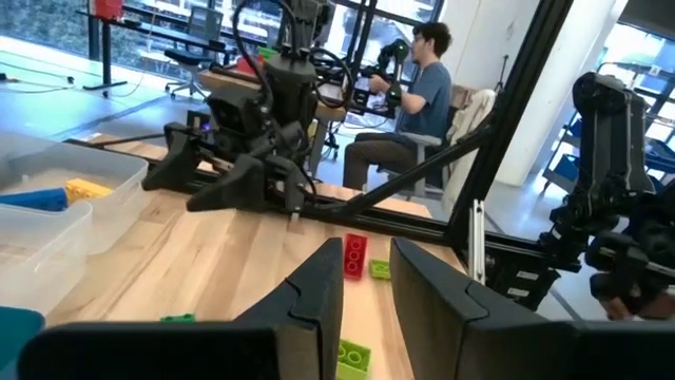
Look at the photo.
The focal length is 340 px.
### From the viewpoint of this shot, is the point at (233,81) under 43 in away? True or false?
False.

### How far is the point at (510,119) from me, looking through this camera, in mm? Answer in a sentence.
From the viewpoint of this photo, the point at (510,119) is 564 mm away.

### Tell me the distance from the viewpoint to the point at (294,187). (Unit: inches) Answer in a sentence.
The point at (294,187) appears at a camera distance of 14.6 in.

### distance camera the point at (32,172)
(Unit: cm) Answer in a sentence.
The point at (32,172) is at a depth of 50.3 cm.

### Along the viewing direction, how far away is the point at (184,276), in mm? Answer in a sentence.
Relative to the camera, the point at (184,276) sits at a depth of 416 mm.

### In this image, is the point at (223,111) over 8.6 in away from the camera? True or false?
True.

